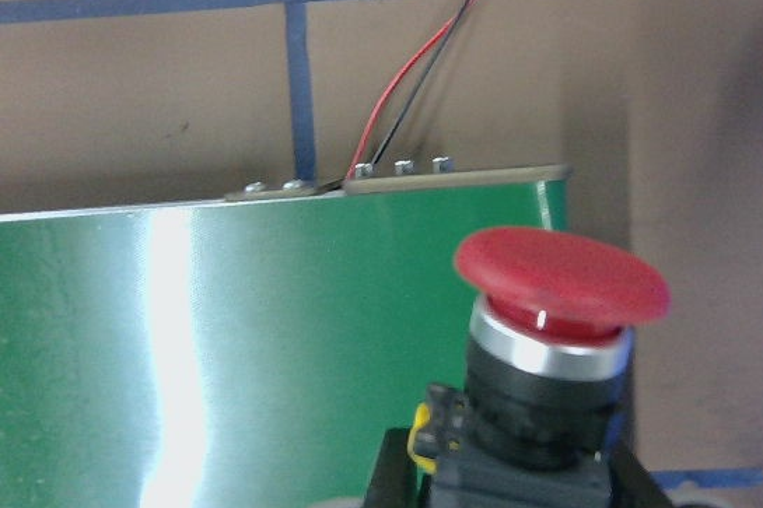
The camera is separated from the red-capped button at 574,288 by 12.1 centimetres.
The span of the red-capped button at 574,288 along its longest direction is 4.3 centimetres.
